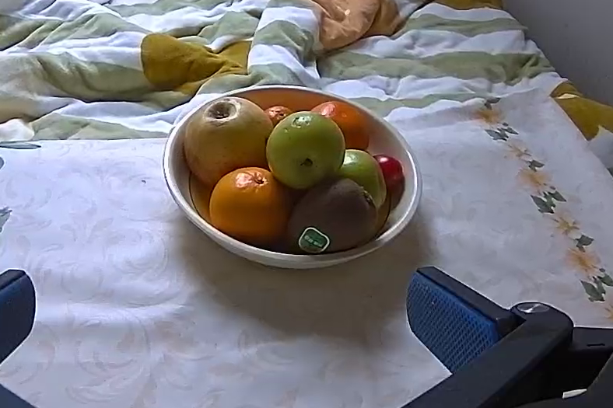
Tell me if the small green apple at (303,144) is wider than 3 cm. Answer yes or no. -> yes
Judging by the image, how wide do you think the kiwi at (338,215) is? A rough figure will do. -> 6 cm
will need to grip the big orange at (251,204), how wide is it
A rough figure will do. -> 5 cm
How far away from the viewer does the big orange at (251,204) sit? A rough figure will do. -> 38 cm
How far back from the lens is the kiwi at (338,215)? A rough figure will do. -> 36 cm
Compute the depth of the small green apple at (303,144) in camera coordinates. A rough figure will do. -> 37 cm
